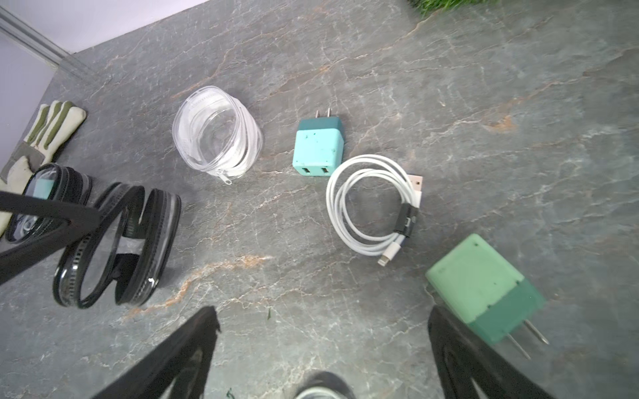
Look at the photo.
Prompt: Which vertical way does the arm shift, in its camera's picture, to aim straight at the teal plug adapter at x=320, y=147?
Response: up

Prompt: How should I move, left or right, to get my gripper in line with the open black-rimmed case at x=113, y=245?
Response: left

Prompt: Compared with the jaws, is the green plug adapter at x=485, y=286 on the left or the right?
Response: right

Prompt: Measure the sideways offset of the teal plug adapter at x=320, y=147 from the jaws. Measure in cm.
Response: left by 0.2

